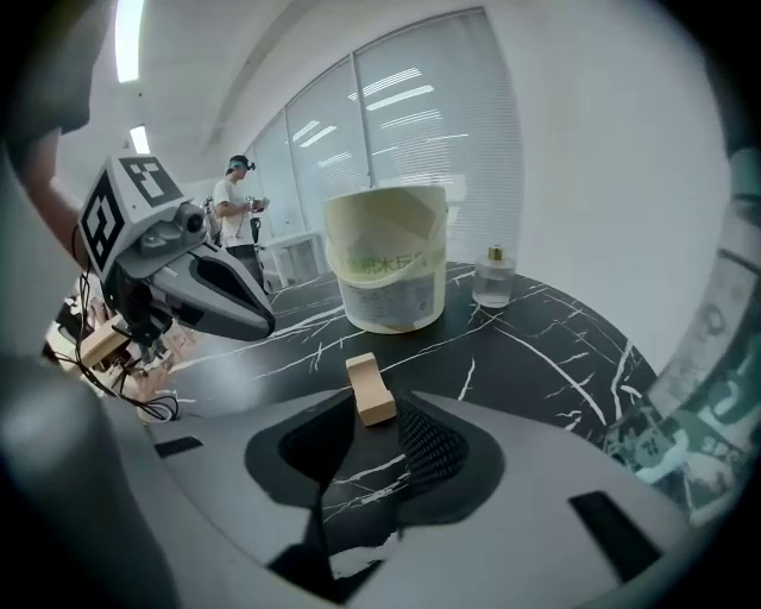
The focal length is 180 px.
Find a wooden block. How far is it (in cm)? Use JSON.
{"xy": [372, 390], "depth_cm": 15.3}
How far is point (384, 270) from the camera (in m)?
0.206
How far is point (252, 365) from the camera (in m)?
0.222
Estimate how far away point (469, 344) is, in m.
0.217
